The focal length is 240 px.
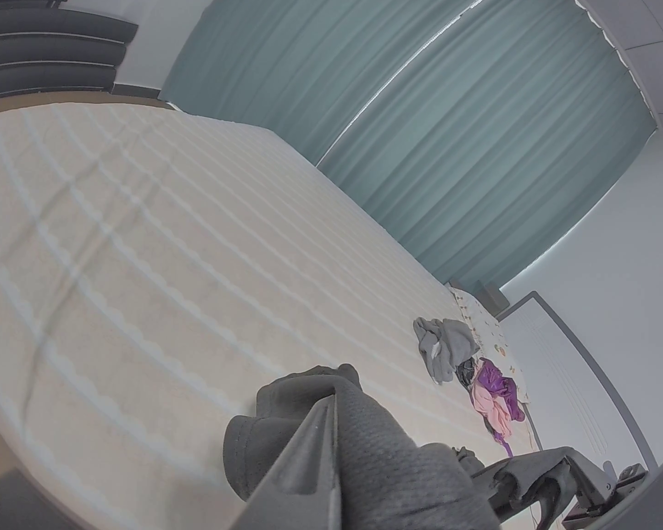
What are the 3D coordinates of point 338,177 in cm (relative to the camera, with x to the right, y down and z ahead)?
(4.3, -61.0, 160.3)

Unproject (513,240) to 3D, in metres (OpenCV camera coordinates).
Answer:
(1.372, -0.203, 1.511)

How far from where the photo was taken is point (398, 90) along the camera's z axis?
50.80 inches

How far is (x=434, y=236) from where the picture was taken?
1627mm

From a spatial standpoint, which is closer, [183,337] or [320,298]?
[183,337]

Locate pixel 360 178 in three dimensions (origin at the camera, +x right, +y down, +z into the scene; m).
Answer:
(0.196, -0.594, 1.577)

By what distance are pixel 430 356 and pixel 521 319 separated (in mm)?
1210

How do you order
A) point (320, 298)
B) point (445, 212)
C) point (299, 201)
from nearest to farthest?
point (320, 298)
point (299, 201)
point (445, 212)

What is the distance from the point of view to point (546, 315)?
111.2 cm

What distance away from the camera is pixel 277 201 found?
65.4cm

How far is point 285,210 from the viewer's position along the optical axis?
0.64 m

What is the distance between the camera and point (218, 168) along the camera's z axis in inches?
22.34

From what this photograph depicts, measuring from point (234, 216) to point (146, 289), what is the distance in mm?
262

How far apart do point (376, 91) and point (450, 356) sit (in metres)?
1.56

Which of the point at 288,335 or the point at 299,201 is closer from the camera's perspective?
the point at 288,335

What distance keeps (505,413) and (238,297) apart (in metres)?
0.81

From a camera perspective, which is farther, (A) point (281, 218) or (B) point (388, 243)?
(B) point (388, 243)

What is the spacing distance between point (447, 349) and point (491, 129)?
4.939ft

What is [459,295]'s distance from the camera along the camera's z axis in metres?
1.38

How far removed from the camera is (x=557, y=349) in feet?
2.98

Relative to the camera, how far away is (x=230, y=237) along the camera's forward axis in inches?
16.61

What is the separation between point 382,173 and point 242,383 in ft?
5.10

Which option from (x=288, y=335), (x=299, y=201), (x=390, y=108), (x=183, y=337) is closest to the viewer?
(x=183, y=337)
